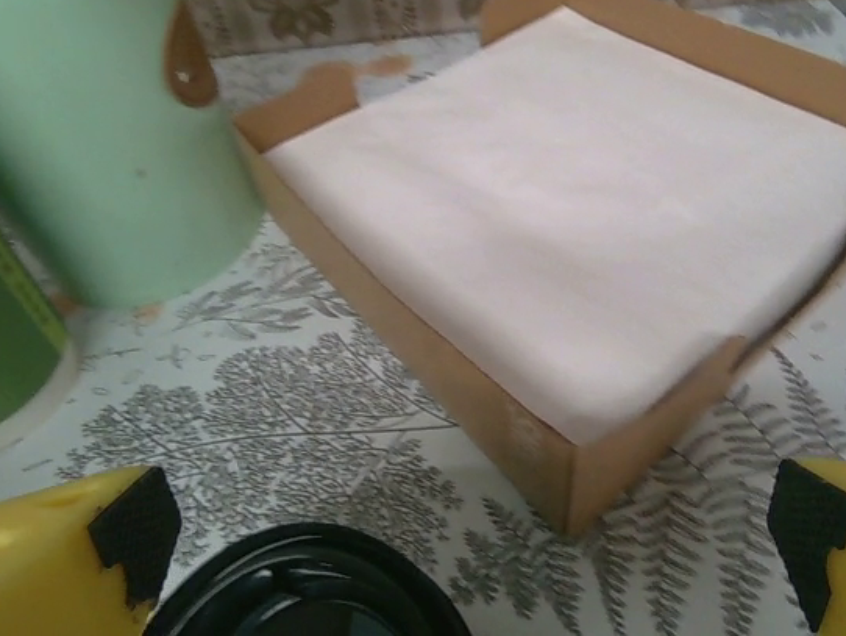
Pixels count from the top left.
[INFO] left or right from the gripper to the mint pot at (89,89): left
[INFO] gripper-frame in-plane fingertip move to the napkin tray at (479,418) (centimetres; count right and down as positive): 0.3, 5.2
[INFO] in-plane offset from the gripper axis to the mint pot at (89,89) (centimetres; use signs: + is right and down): -12.9, -3.7
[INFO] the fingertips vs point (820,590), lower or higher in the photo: higher
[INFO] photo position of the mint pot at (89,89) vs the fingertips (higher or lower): higher
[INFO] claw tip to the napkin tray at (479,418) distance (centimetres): 9.6
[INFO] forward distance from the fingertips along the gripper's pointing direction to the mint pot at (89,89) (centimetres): 14.2
